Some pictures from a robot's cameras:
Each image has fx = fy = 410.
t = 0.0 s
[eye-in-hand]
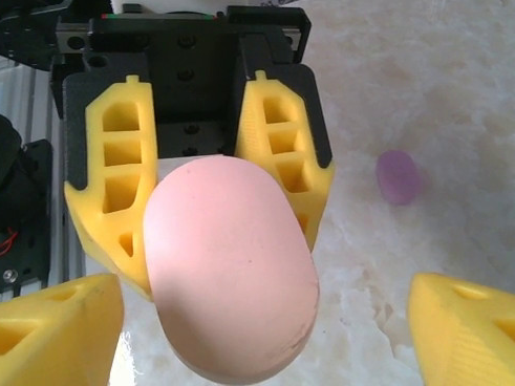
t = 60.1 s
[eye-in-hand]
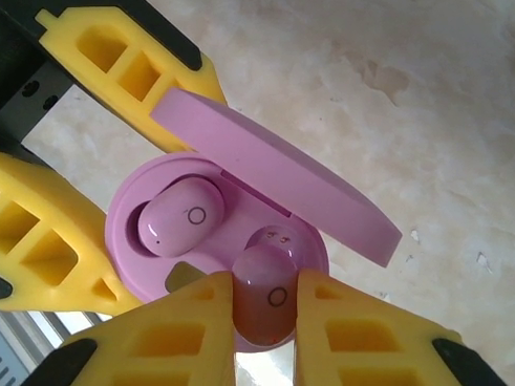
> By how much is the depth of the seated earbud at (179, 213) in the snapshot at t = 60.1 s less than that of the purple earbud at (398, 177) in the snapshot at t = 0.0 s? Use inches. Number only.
13.4
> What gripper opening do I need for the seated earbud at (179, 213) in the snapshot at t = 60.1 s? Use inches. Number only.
0.8
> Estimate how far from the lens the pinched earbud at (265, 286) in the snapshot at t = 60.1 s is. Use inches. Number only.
3.4
